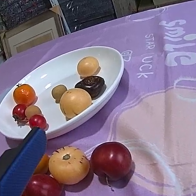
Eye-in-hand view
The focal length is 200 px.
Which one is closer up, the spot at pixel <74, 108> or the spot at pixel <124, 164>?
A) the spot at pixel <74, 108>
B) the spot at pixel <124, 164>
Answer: B)
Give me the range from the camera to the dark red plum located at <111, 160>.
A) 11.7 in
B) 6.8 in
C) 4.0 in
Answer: B)
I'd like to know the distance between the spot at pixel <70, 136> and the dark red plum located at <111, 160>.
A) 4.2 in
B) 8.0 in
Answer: A)
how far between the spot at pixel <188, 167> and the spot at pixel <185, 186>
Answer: 0.8 in
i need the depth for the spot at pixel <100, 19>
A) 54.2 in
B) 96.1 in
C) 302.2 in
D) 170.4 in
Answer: A)
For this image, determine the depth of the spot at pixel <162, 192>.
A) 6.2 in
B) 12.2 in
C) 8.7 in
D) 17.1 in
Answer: A)
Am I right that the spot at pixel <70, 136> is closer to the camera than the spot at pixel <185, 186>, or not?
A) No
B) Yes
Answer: A)
